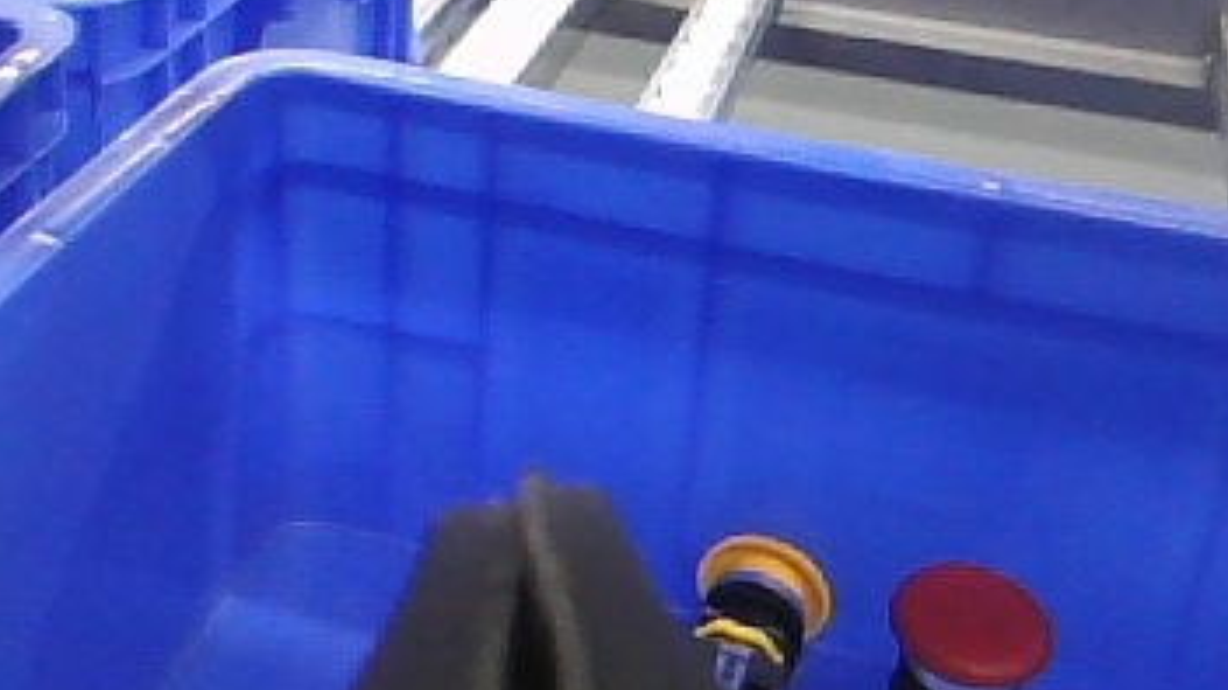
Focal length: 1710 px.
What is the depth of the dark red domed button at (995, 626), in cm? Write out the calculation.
Real span ≈ 3.6 cm
Opposite edges: (893, 626), (1051, 626)
Apparent span = 1051 − 893 = 158 px
Distance = focal length × real span ÷ apparent span = 1710 × 3.6 ÷ 158 = 39.0 cm
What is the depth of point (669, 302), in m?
0.453
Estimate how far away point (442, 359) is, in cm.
48.4
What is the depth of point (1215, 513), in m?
0.430
